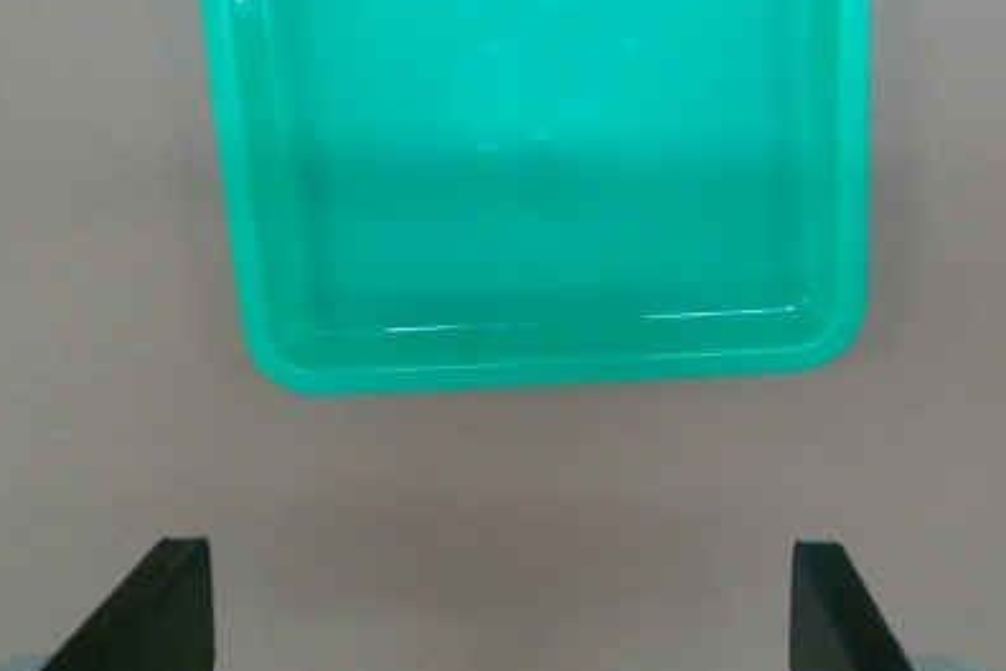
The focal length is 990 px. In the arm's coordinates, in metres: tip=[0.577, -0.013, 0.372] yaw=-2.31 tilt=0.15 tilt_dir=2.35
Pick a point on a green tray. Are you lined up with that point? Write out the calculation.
Green tray: pixel (544, 118)
Where the gripper would land: (551, 145)
Error right in the picture: about -0.003 m
Error up in the picture: about 0.015 m
Picture right, in the arm's axes = (cos(yaw), sin(yaw)) = (cos(-2.31), sin(-2.31)) = (-0.674, -0.739)
Picture up, in the arm's axes = (-sin(yaw), cos(yaw)) = (0.739, -0.674)
Move = error right * picture right + error up * picture up = -0.003 * (-0.674, -0.739) + 0.015 * (0.739, -0.674) = (0.013, -0.008) m
New position = tip + move = (0.577, -0.013) + (0.013, -0.008) = (0.590, -0.021) m
Length of the move = sqrt(0.013^2 + (-0.008)^2) = 0.015 m
Lined up (within 0.02 m)? 0.015 < 0.02, so yes
